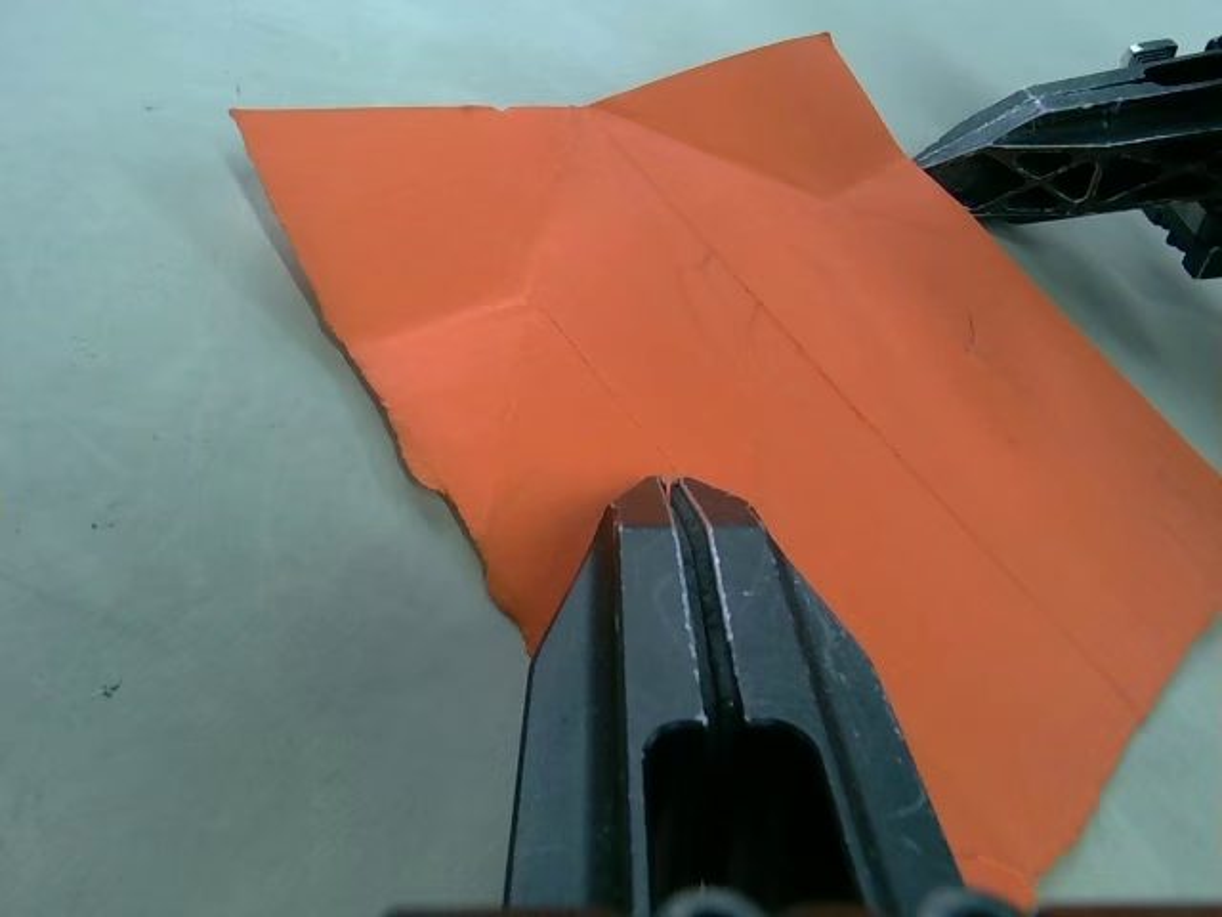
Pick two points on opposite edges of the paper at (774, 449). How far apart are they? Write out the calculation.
Actual size: about 14.4 cm
Edges: (469, 107), (1093, 807)
Size in pixels = sqrt((1093 - 469)^2 + (807 - 107)^2) = 938 px
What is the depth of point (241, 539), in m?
0.090
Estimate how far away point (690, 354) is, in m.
0.120
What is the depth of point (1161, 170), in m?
0.163
